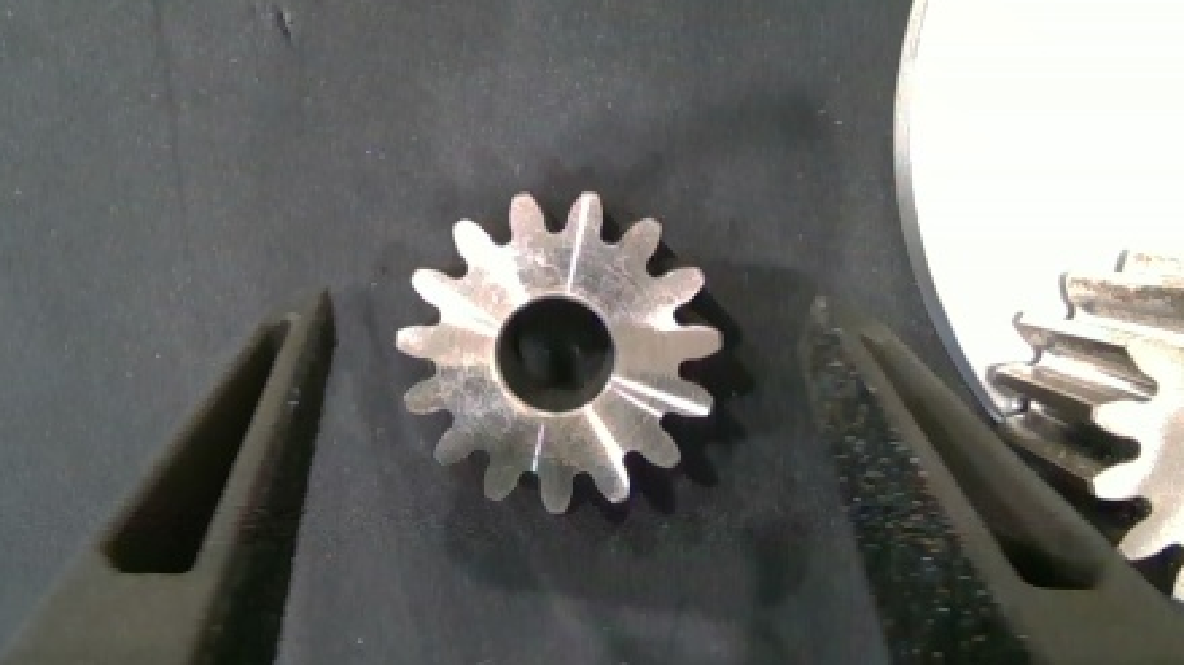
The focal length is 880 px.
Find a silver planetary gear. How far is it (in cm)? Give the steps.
Location: (558, 345)
Opposite edges: (526, 194), (584, 473)
Size in pixels = √((584 − 526)² + (473 − 194)²) = 285 px
Real size ≈ 3.9 cm
Distance = focal length × real size ÷ size in pixels = 880 × 3.9 ÷ 285 = 12.0 cm
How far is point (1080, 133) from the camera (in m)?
0.118
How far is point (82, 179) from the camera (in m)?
0.138
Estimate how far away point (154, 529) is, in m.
0.084
